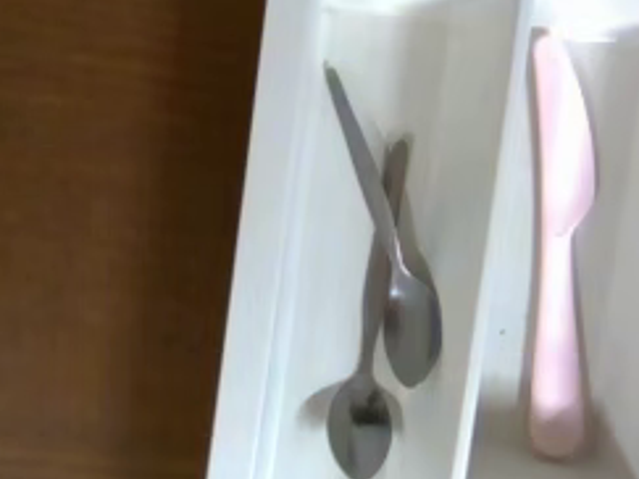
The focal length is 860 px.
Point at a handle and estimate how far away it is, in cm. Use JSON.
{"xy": [553, 396], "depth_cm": 35.7}
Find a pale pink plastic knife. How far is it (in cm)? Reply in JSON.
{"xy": [558, 103], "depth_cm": 35.0}
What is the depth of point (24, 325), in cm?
36.7
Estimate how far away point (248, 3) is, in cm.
35.5
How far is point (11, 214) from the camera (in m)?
0.364
